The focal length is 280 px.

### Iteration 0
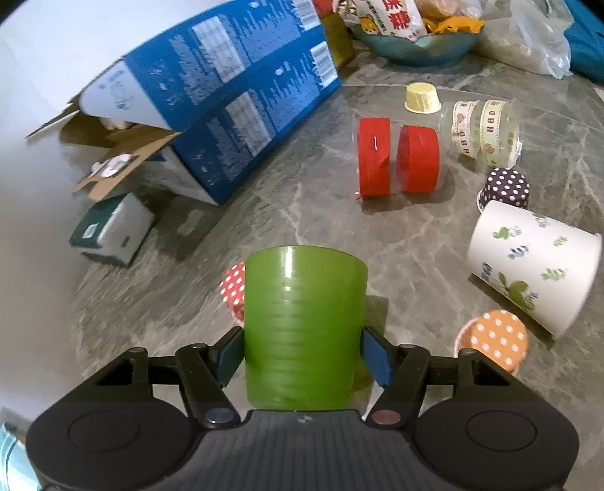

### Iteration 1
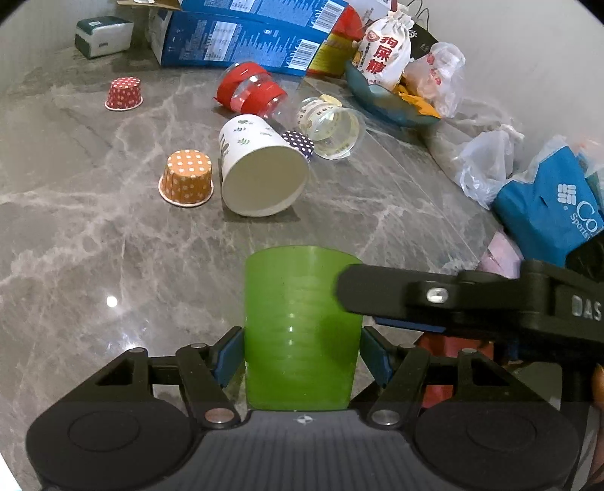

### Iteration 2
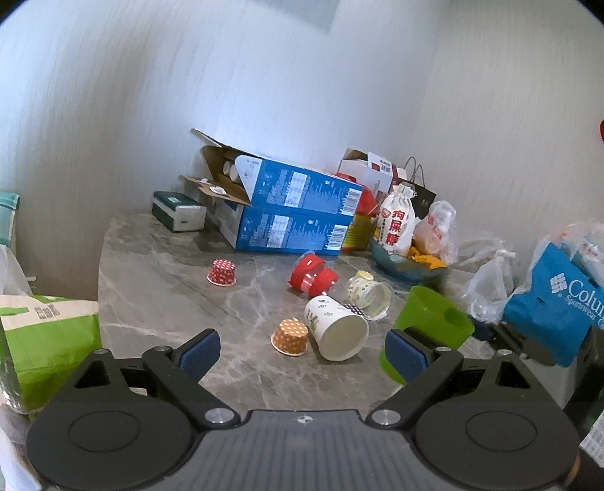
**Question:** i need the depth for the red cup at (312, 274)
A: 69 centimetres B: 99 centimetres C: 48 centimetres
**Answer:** C: 48 centimetres

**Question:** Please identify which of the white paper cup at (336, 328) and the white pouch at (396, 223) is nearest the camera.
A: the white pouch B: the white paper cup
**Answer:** B: the white paper cup

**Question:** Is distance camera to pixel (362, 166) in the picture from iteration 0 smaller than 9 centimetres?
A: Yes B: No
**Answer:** B: No

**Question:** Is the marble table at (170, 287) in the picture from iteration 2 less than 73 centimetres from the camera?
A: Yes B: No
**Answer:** A: Yes

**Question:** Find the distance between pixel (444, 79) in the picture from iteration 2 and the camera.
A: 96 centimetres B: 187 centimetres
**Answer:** A: 96 centimetres

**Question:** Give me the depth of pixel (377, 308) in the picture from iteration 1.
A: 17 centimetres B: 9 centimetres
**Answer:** B: 9 centimetres

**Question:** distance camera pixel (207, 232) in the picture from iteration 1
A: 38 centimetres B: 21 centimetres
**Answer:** B: 21 centimetres

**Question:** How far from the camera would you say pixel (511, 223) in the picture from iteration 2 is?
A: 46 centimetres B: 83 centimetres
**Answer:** B: 83 centimetres

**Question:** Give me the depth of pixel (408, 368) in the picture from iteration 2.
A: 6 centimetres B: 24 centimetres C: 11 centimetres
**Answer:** C: 11 centimetres

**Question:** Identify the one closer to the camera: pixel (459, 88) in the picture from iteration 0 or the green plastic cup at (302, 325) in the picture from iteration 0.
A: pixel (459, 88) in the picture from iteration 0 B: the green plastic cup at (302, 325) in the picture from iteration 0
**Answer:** B: the green plastic cup at (302, 325) in the picture from iteration 0

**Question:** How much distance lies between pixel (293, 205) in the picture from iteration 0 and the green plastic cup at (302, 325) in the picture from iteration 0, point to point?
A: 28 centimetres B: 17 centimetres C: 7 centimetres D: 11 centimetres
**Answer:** B: 17 centimetres

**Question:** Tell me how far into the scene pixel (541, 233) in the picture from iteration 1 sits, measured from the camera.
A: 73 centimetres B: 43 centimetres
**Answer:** B: 43 centimetres

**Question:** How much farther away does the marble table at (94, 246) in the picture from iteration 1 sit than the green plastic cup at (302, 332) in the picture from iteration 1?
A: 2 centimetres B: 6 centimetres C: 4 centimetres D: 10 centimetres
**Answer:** C: 4 centimetres

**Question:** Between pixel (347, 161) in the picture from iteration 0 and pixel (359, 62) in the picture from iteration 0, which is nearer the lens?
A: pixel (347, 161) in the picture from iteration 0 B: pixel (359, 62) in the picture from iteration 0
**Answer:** A: pixel (347, 161) in the picture from iteration 0

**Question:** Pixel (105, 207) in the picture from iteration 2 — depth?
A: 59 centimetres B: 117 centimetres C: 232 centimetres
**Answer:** A: 59 centimetres

